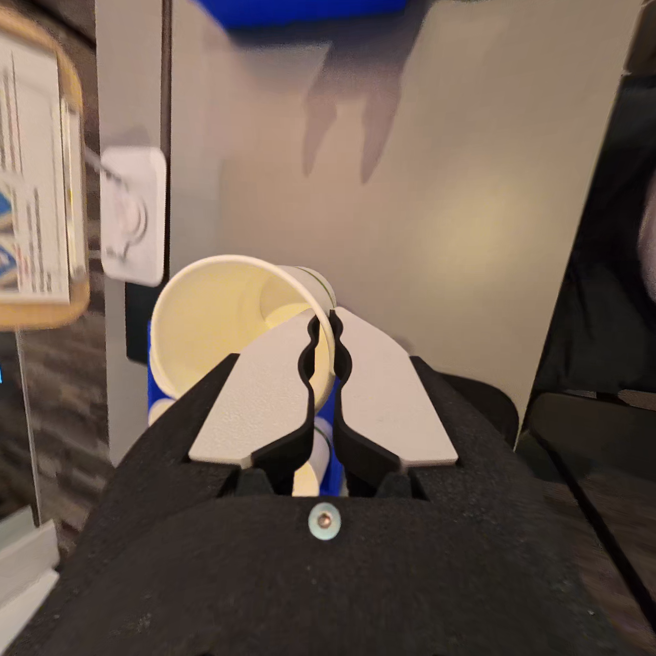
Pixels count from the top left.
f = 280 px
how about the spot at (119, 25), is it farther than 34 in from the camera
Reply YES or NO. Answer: NO
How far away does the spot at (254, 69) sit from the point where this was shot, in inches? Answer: 15.3 in
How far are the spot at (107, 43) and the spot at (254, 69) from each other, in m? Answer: 0.314 m
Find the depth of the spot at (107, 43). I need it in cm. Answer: 47.4 cm
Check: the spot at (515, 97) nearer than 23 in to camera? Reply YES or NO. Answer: YES
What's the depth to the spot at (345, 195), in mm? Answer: 370 mm
